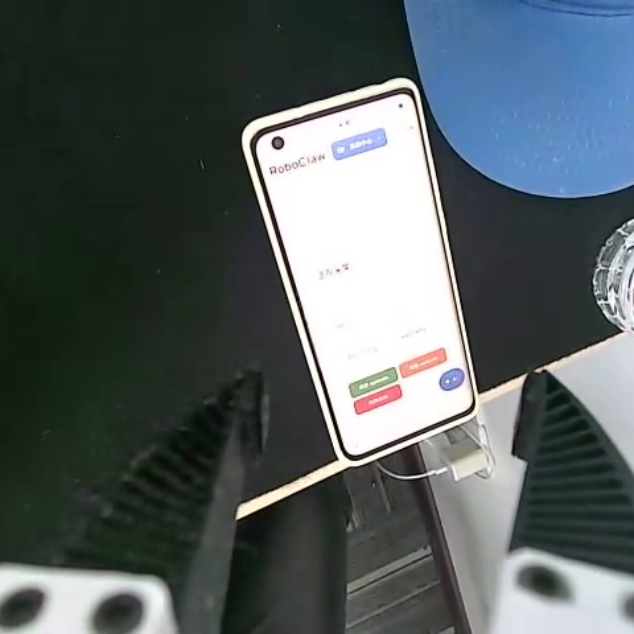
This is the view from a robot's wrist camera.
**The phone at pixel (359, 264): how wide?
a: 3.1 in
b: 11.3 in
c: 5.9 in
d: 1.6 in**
a

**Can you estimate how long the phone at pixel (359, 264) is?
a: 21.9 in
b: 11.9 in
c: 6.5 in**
c

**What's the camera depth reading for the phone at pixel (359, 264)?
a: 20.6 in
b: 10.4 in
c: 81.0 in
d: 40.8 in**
b

